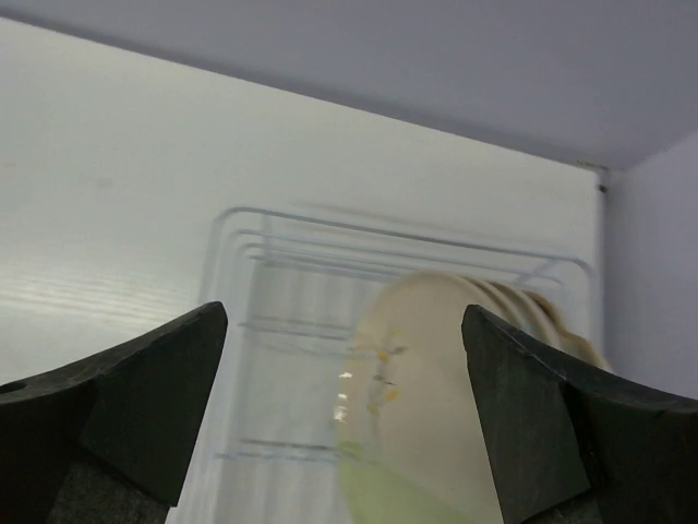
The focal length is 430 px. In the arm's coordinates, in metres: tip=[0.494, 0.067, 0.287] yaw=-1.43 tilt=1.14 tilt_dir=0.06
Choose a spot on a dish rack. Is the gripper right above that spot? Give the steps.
Dish rack: pixel (297, 278)
Going straight down, the gripper lands at: (306, 350)
Gap right in the image ≈ -0.012 m
Gap up in the image ≈ 0.068 m
Image right, in the arm's axes = (cos(yaw), sin(yaw)) = (cos(-1.43), sin(-1.43)) = (0.140, -0.990)
Image up, in the arm's axes = (-sin(yaw), cos(yaw)) = (0.990, 0.140)
Move = gap right × image right + gap up × image up = -0.012 × (0.140, -0.990) + 0.068 × (0.990, 0.140) = (0.066, 0.021) m
Target = tip + move = (0.494, 0.067) + (0.066, 0.021) = (0.560, 0.088) m
Length of the move = √(0.066² + 0.021²) = 0.069 m
Lined up (within 0.02 m)? 0.069 ≥ 0.02, so no
